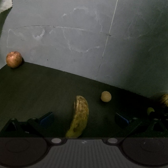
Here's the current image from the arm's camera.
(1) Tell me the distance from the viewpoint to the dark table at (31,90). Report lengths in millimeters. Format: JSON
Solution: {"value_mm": 229}
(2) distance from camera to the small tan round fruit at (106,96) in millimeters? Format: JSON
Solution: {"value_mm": 225}
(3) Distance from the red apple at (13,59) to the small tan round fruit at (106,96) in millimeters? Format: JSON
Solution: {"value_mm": 318}
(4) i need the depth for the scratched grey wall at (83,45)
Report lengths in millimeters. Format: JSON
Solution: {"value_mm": 240}
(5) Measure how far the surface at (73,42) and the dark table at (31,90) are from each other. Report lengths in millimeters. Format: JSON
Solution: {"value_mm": 171}
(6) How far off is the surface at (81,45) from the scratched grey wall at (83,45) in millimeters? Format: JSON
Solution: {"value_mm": 5}
